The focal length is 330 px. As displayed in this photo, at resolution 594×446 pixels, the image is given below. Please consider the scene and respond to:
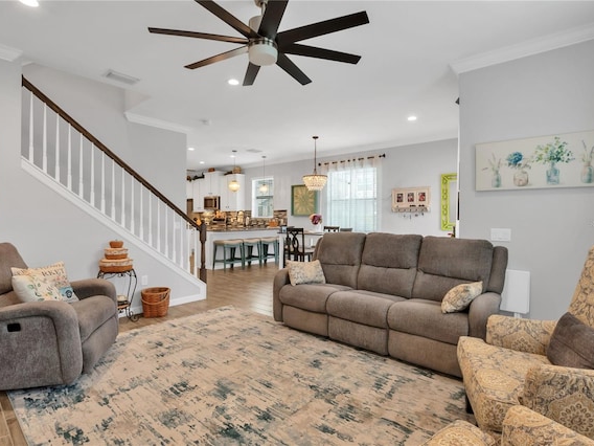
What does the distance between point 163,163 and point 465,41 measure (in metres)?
4.48

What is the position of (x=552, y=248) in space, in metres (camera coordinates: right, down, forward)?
(2.31, 0.23, 3.03)

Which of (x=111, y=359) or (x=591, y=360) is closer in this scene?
(x=591, y=360)

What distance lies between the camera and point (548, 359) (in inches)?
70.7

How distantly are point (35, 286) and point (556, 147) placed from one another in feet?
14.9

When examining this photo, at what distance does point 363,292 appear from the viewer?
340 cm

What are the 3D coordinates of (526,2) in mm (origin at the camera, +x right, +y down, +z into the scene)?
(1684, -1618, 2457)

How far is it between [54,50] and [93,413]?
10.7ft

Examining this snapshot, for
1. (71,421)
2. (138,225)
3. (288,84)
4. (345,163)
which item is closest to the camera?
(71,421)

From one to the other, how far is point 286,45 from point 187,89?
7.12ft

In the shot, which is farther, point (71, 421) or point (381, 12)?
point (381, 12)

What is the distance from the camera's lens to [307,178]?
276 inches

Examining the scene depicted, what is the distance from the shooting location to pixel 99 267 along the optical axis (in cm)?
375

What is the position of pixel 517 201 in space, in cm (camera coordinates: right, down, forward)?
(211, -21, 321)

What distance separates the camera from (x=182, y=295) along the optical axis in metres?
4.68

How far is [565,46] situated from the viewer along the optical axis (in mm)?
2941

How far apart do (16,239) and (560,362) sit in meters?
4.45

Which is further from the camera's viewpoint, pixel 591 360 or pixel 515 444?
pixel 591 360

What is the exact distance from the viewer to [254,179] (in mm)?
10187

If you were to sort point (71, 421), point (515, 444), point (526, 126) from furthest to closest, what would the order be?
point (526, 126) > point (71, 421) > point (515, 444)

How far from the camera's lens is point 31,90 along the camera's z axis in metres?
3.36

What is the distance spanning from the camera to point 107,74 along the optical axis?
366 centimetres

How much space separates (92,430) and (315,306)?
2036 mm
